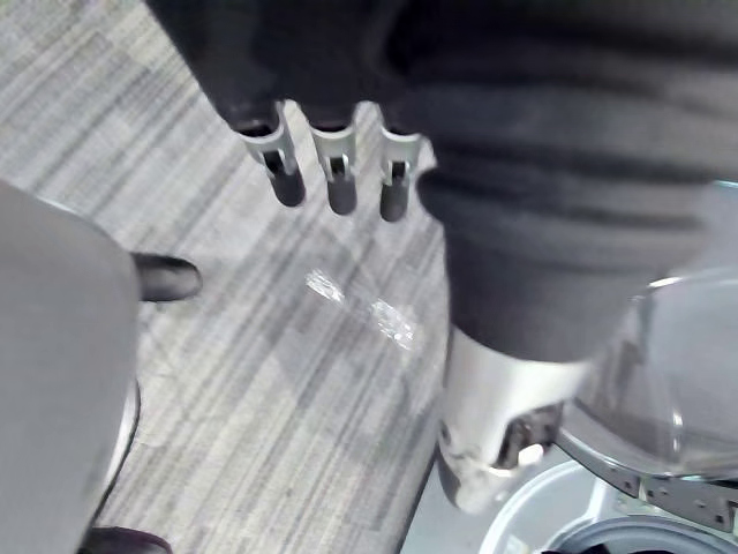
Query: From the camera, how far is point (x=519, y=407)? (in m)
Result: 0.074 meters.
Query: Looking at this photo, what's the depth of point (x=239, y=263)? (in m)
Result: 0.608 meters.
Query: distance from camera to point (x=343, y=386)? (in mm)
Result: 645 millimeters.
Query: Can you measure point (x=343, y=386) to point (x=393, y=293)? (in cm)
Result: 20.0 centimeters.
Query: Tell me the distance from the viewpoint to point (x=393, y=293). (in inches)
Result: 27.1 inches.
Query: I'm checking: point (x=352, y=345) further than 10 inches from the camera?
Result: Yes.
